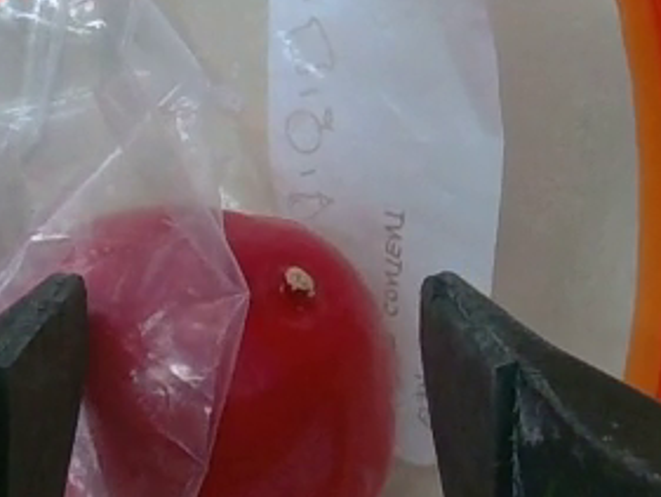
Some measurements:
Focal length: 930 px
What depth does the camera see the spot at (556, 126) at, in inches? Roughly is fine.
8 inches.
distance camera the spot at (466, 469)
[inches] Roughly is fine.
5 inches.
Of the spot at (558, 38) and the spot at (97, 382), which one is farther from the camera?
The spot at (558, 38).
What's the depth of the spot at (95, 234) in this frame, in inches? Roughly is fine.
6 inches.
